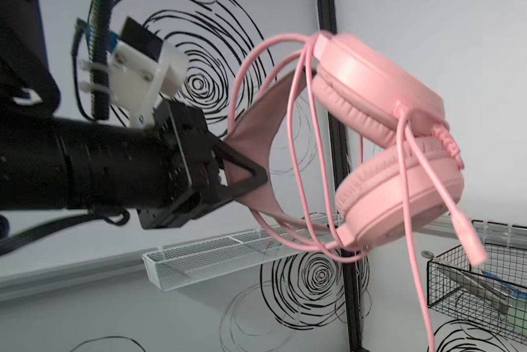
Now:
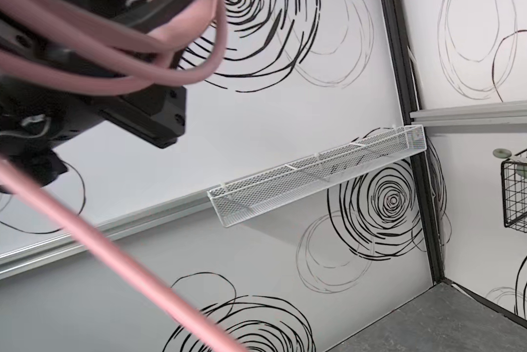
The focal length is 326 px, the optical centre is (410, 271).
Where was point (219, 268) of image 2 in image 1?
[135, 332]
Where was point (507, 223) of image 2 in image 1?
[429, 305]
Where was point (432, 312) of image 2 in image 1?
out of view
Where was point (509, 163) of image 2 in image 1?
[432, 263]
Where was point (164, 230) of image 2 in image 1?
[79, 289]
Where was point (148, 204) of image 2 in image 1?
[68, 262]
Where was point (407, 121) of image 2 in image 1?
hidden
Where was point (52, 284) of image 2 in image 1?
out of view
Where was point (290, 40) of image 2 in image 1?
hidden
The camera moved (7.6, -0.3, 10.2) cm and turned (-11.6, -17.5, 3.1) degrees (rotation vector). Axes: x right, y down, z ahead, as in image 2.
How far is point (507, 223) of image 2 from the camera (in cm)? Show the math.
Same point in image 1: (429, 305)
Lens distortion: small
Without the rotation = (429, 305) rotated by (11.6, 17.5, -3.1) degrees = (534, 234)
Disparity in x = 534 − 507 = 27 px
Pixels from centre = 534 − 410 = 124 px
Depth = (focal length × move right − pixels from centre × move ahead) / disparity = (326 × 7.6 − 124 × 10.2) / 27 = (2477.6 − 1264.8) / 27 = 1212.8 / 27 = 44.9 cm
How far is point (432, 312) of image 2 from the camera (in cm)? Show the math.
Same point in image 1: out of view, so can't triangulate
Estimated depth ≈ 83.2 cm
